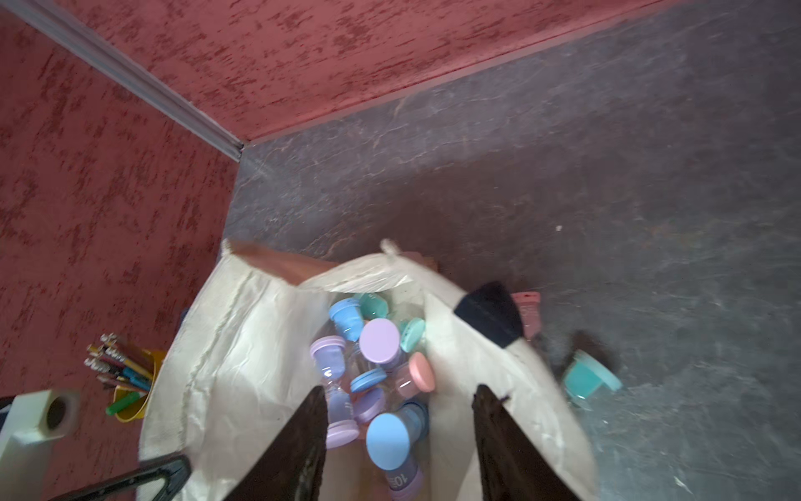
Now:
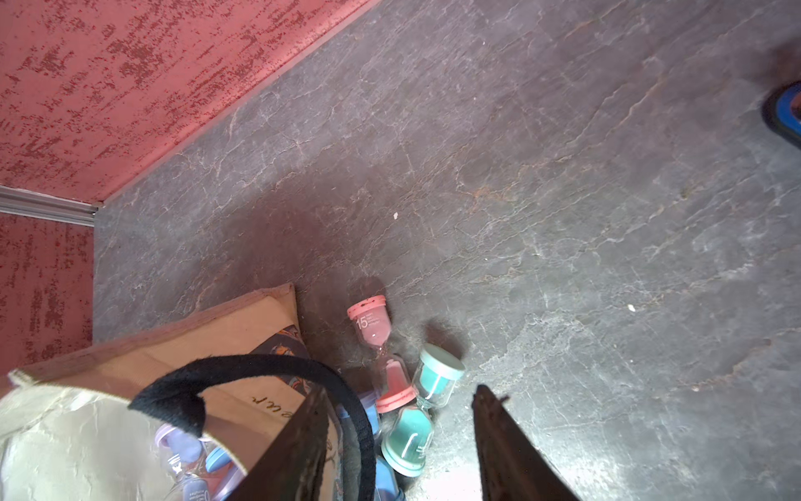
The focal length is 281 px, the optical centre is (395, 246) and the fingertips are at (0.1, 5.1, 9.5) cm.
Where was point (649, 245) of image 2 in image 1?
out of view
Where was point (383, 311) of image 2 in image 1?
[540, 308]
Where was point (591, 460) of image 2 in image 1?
out of view
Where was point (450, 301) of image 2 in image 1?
[605, 320]
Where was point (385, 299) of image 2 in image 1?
[539, 298]
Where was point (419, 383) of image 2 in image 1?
[564, 383]
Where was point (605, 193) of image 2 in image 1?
out of view
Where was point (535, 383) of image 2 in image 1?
[691, 422]
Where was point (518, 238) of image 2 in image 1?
[696, 283]
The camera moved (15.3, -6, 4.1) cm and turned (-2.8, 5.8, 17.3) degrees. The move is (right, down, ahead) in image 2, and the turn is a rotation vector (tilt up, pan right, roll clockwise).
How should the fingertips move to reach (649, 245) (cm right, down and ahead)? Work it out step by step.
In image 1: out of view, so can't triangulate
Estimated depth ≈ 23.7 cm
Right of the camera = (x - centre x) · depth / focal length = (649 - 395) · 23.7 / 281 = 21.4 cm
Down from the camera = (y - centre y) · depth / focal length = (245 - 246) · 23.7 / 281 = -0.1 cm
From the fingertips = (right, down, depth) - fingertips = (21.4, -0.1, 23.7) - (0.1, 5.1, 9.5) = (21.3, -5.2, 14.2) cm
Between the fingers? no
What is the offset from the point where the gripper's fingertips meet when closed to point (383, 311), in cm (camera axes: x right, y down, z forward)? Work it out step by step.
In image 1: (540, 308)
Lens distortion: small
Without the rotation = (540, 308) rotated by (2.8, -5.8, -17.3) degrees = (514, 252)
Parallax in x = 514 - 383 = 131 px
Pixels from centre = 514 - 395 = 119 px
Depth = (focal length · move right - pixels from centre · move ahead) / parallax = (281 · 15.3 - 119 · 4.1) / 131 = (4299.3 - 487.9) / 131 = 3811.4 / 131 = 29.1 cm
Right of the camera ≈ -1.2 cm
Down from the camera ≈ 6.3 cm
From the fingertips = (right, down, depth) - fingertips = (-1.2, 6.3, 29.1) - (0.1, 5.1, 9.5) = (-1.3, 1.2, 19.6) cm
Between the fingers? no
